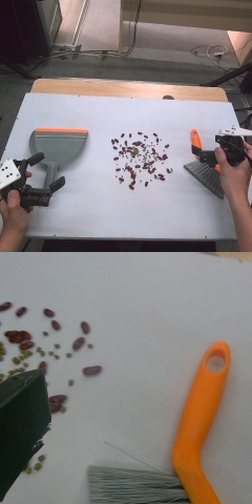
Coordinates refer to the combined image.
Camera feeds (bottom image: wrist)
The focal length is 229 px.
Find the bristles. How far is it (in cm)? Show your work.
Pixel: (138, 485)
Endpoints: (88, 484), (181, 484)
Apparent size = 181 - 88 = 93 px
True size: about 6.5 cm
Distance from the camera = focal length * true size / apparent size = 229 * 6.5 / 93 = 16.0 cm
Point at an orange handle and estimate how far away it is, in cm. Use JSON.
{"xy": [201, 409], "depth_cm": 16.7}
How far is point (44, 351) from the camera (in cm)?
23.0
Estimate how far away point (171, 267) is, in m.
0.288
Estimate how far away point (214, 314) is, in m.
0.238
